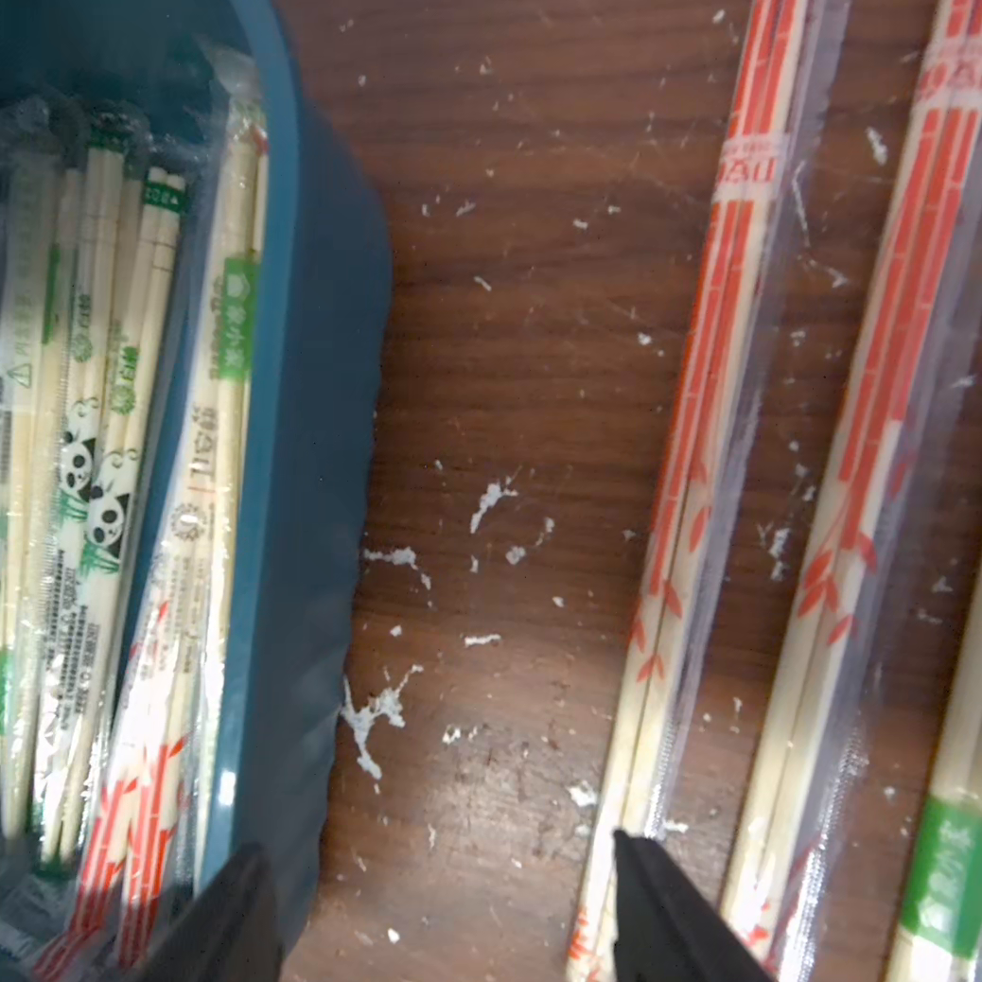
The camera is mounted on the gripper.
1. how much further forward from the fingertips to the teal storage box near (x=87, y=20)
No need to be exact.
12 centimeters
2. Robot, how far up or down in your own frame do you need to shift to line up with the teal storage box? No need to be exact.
12 centimeters up
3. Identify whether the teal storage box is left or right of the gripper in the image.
left
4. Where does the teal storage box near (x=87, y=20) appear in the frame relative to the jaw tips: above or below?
above
